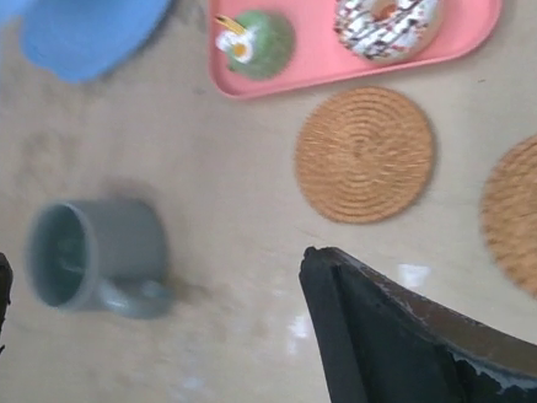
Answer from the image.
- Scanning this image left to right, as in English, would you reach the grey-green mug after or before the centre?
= before
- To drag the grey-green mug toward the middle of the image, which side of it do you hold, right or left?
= right
